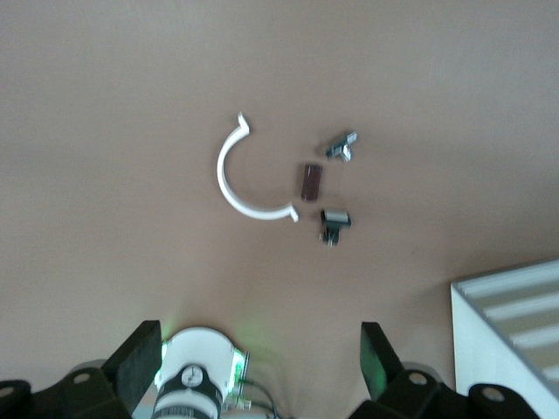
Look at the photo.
is the spot at (122, 394) further away than 5 cm from cam
True or false?
Answer:
True
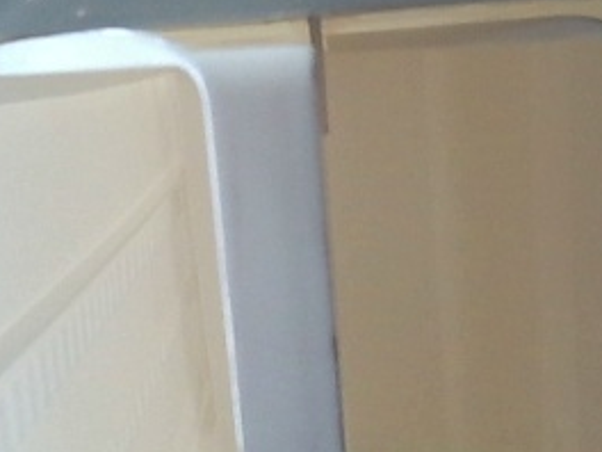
is the spot at (589, 163) further away than 9.5 cm from cam
True or false?
Answer:
True
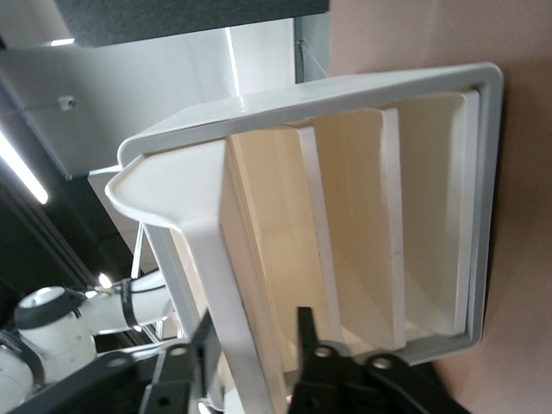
is the spot at (247, 104) further away than 70 cm from cam
True or false?
Answer:
False
